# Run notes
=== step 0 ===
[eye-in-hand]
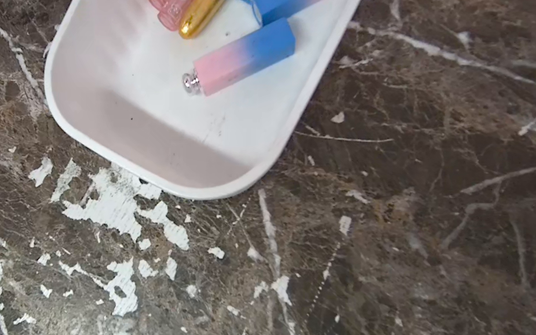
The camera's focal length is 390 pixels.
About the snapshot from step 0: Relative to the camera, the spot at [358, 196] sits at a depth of 11 in.
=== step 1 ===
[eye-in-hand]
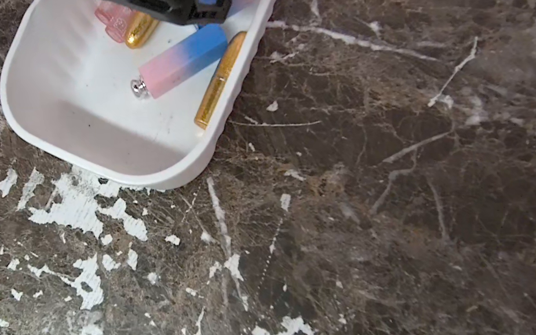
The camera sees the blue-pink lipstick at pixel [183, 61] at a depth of 12 in.
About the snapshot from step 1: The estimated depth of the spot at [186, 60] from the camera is 12 in.
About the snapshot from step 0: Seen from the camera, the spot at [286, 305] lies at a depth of 10 in.
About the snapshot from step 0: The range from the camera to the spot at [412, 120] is 12 in.
